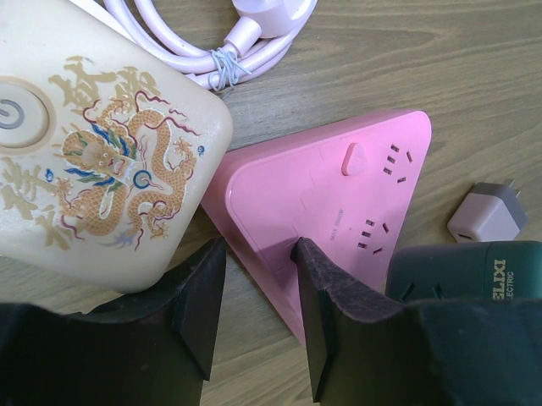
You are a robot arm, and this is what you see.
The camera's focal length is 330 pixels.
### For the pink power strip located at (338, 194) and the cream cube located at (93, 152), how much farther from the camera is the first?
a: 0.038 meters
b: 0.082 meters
b: 0.082 meters

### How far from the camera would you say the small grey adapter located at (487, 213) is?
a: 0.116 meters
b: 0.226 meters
b: 0.226 meters

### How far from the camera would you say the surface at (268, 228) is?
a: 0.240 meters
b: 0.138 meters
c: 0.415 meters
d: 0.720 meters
b: 0.138 meters

